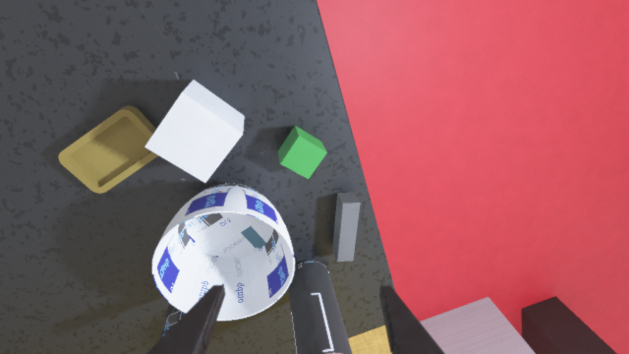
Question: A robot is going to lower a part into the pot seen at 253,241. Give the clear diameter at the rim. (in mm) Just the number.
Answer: 120

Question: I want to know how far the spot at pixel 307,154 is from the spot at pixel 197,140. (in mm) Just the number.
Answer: 99

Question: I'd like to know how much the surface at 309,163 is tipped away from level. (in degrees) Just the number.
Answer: 0

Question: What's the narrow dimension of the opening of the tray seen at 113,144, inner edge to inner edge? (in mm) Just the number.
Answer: 38

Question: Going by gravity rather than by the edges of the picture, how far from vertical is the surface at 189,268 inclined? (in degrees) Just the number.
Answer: 12

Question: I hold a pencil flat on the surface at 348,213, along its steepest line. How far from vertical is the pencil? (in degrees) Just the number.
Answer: 90

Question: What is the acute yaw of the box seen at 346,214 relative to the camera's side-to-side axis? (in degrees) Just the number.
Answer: 87

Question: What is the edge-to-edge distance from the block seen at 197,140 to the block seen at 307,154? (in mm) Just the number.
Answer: 47

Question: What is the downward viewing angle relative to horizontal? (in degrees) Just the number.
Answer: 63

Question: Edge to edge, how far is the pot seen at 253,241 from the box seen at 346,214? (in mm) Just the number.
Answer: 62

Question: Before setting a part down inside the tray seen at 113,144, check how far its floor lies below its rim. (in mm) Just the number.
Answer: 8

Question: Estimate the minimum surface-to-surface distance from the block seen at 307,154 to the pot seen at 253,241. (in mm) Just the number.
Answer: 38

